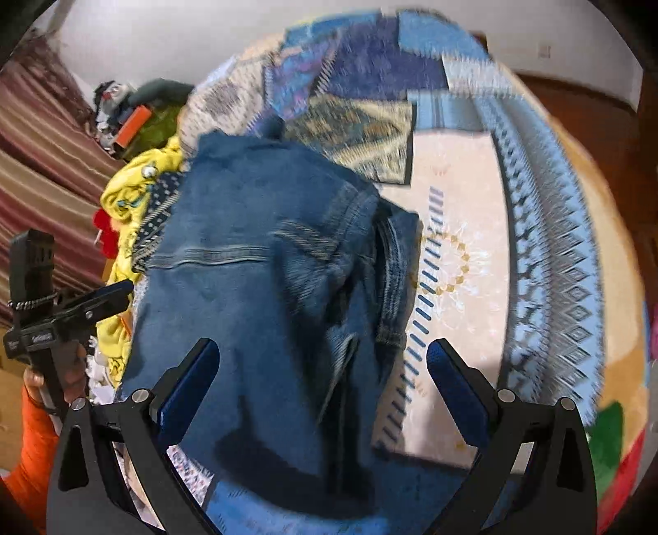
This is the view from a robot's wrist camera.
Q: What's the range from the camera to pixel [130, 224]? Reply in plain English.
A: The distance from the camera to pixel [130, 224] is 48 cm.
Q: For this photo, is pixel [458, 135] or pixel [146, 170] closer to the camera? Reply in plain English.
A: In the depth comparison of pixel [458, 135] and pixel [146, 170], the closer one is pixel [458, 135].
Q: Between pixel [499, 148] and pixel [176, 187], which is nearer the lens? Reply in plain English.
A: Comparing pixel [176, 187] and pixel [499, 148], the smaller distance from the camera belongs to pixel [499, 148].
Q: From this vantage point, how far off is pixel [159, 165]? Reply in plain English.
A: Seen from the camera, pixel [159, 165] lies at a depth of 48 cm.
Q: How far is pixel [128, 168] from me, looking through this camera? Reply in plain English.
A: The depth at pixel [128, 168] is 47 cm.
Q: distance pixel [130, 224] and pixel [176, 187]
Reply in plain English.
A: distance from pixel [130, 224] to pixel [176, 187] is roughly 19 cm
